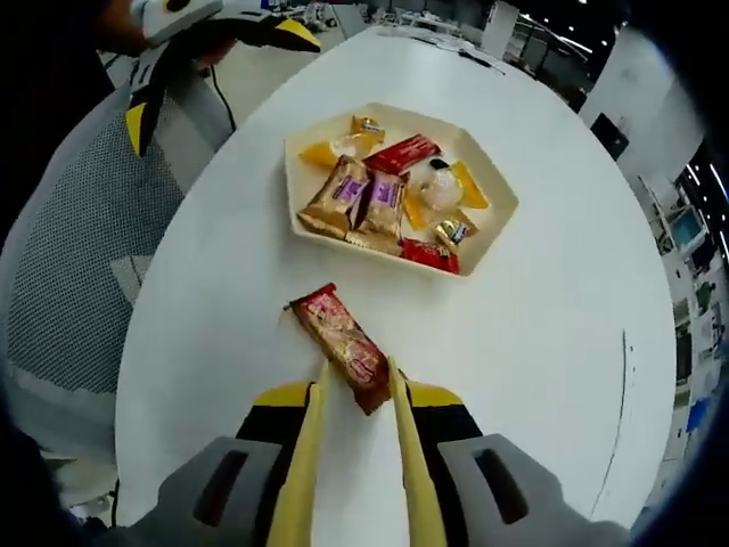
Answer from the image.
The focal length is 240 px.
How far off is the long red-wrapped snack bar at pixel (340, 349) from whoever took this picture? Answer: 0.140 metres
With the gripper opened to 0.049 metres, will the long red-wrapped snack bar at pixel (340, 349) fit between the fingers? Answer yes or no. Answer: yes
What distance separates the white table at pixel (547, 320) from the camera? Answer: 0.172 metres
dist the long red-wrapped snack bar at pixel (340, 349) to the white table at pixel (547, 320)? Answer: 0.189 metres
